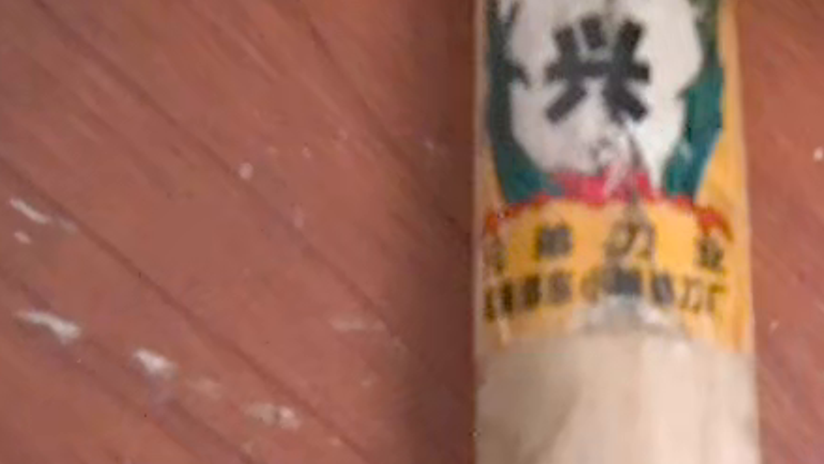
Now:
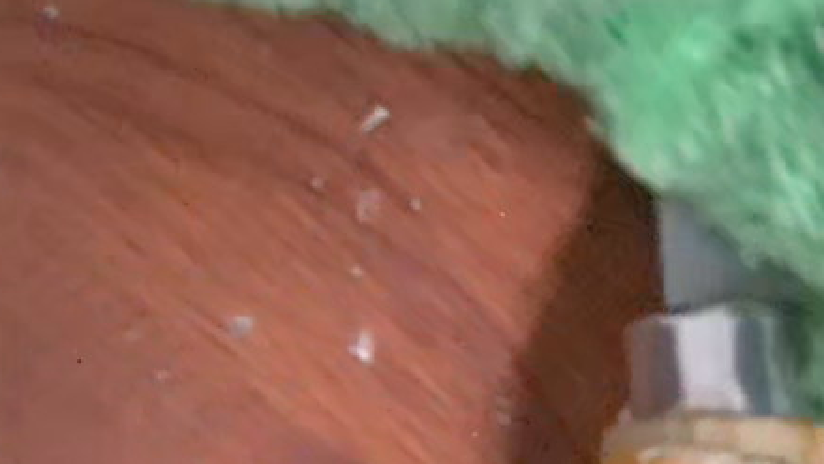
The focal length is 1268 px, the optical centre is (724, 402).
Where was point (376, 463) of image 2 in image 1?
out of view
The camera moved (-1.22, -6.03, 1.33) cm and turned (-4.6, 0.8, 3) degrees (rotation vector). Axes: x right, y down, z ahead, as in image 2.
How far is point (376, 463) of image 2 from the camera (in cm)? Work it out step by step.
Match in image 1: out of view, so can't triangulate
Depth: about 10.1 cm
